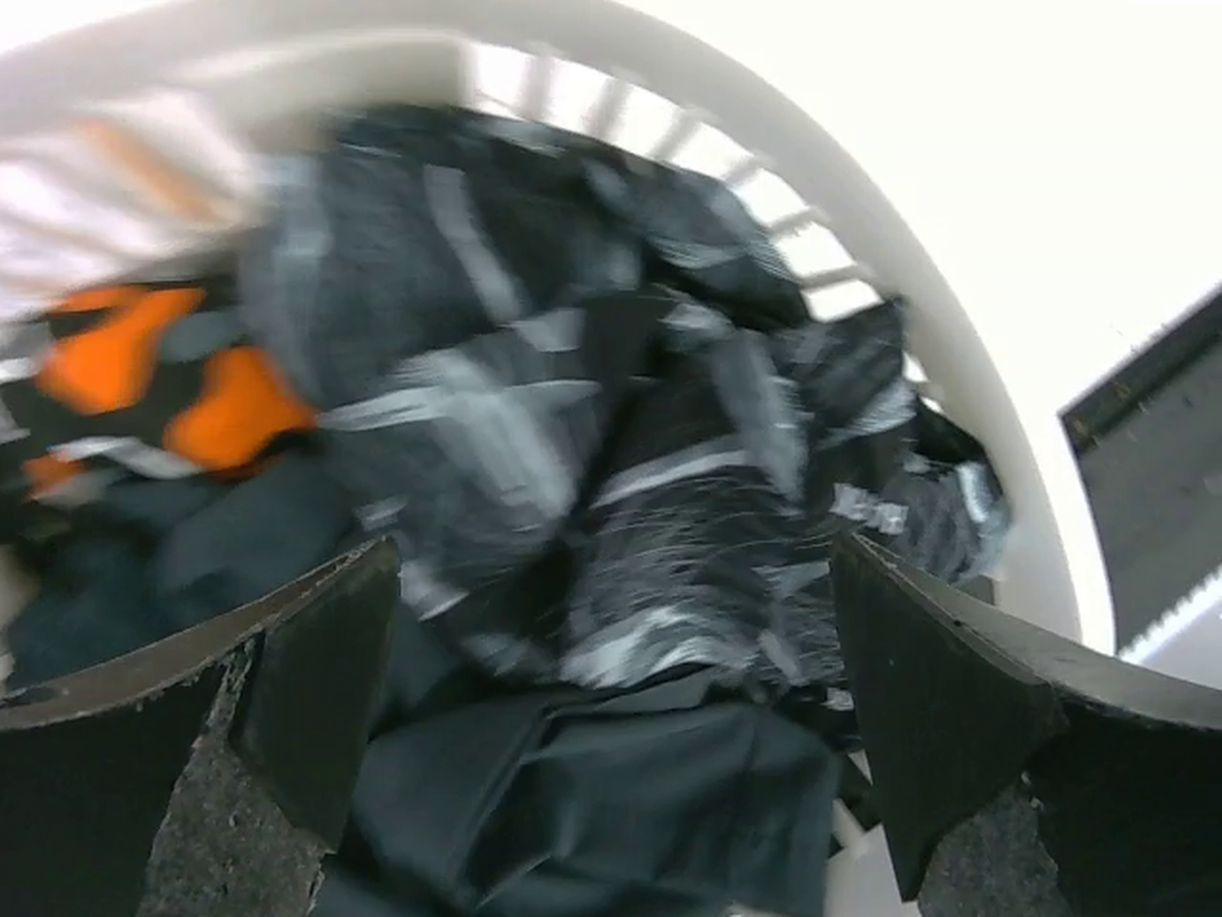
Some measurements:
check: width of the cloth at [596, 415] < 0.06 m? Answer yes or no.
No
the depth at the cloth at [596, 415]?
0.209 m
